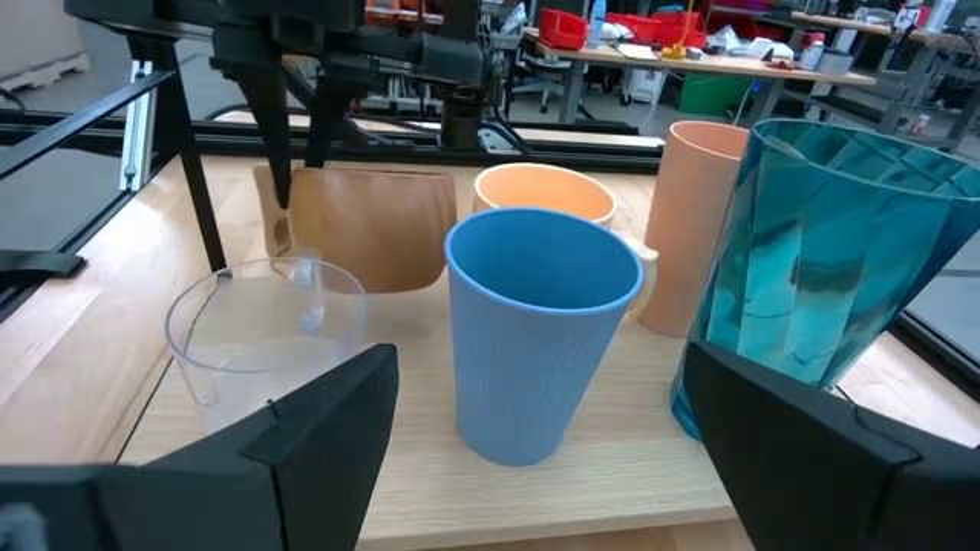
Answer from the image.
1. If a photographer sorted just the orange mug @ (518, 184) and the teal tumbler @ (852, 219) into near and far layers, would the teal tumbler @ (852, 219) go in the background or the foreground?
The foreground.
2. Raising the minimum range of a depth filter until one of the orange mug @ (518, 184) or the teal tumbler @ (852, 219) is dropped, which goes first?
The teal tumbler.
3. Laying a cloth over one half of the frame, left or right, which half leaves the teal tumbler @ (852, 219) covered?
Right.
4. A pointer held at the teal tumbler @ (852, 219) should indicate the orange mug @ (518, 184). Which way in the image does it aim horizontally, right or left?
Left.
